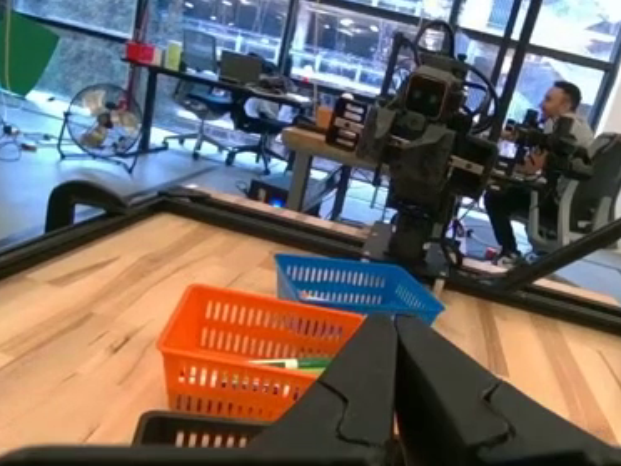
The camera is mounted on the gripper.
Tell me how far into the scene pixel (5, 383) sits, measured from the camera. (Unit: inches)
Roughly 14.9 in
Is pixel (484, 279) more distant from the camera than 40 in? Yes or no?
No
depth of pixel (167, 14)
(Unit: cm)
Roughly 415.8 cm
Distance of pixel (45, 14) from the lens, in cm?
Roughly 438.5 cm
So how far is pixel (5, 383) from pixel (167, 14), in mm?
Roughly 4248 mm
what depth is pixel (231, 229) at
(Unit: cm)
Roughly 80.0 cm
